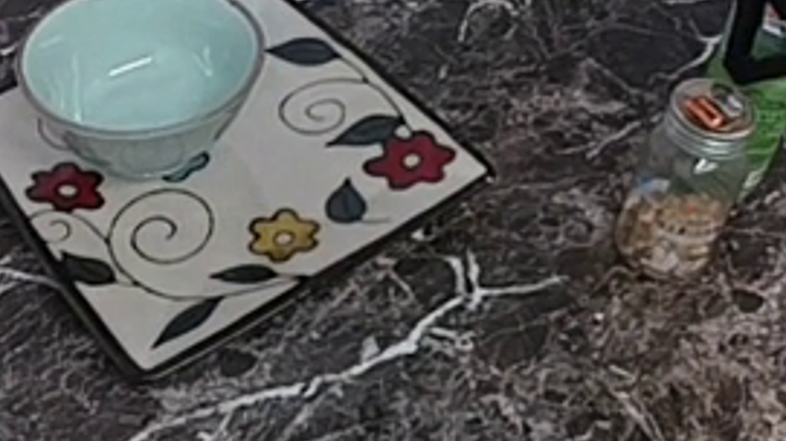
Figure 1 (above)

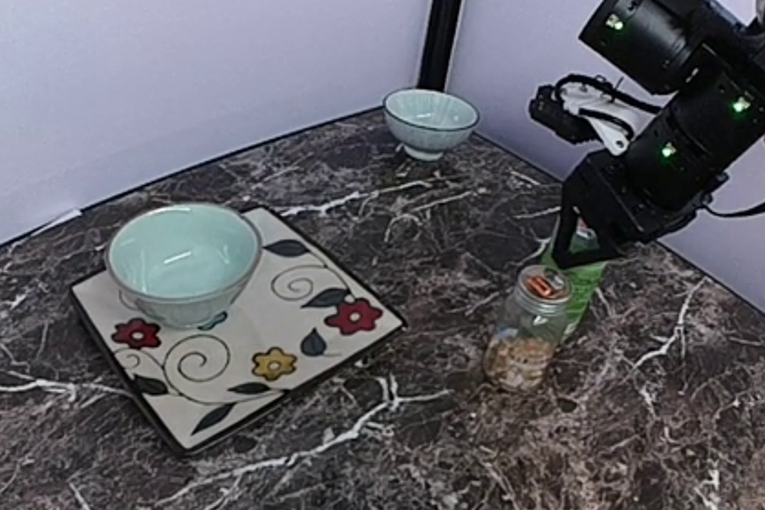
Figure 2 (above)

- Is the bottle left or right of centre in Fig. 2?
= right
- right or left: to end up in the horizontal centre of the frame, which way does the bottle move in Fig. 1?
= left
